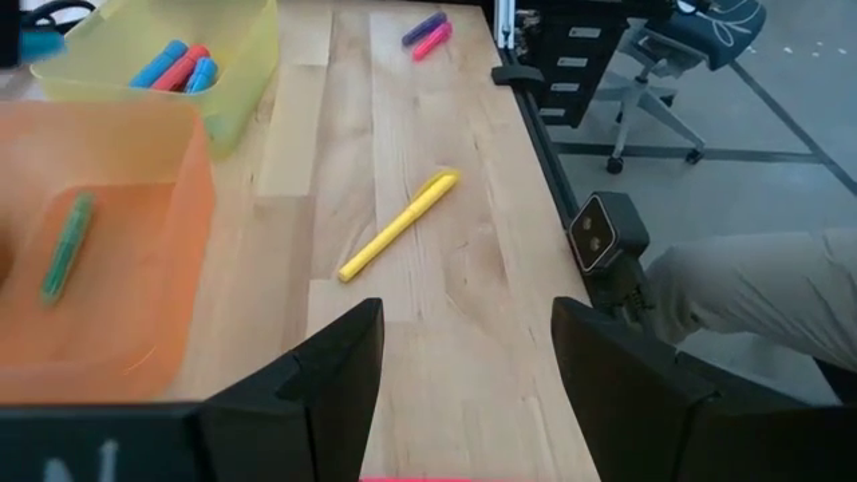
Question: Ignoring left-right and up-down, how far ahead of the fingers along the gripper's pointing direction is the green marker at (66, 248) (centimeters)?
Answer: 16.5 centimeters.

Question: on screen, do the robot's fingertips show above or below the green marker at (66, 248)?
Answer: Below.

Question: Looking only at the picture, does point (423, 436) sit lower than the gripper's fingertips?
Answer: Yes.

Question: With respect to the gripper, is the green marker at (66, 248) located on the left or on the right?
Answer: Left.

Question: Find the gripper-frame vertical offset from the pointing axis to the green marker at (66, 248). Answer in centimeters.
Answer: 4.2 centimeters down.

